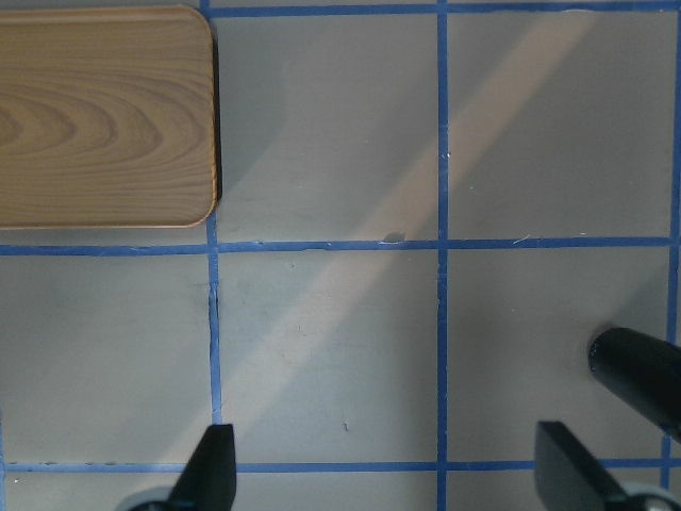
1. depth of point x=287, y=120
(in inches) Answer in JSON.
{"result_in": 20.0}
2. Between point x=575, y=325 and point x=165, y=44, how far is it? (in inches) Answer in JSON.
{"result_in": 20.3}
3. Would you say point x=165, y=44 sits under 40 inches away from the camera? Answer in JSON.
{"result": true}
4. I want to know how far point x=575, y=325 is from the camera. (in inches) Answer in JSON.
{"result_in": 20.4}
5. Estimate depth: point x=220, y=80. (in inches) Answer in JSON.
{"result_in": 19.9}
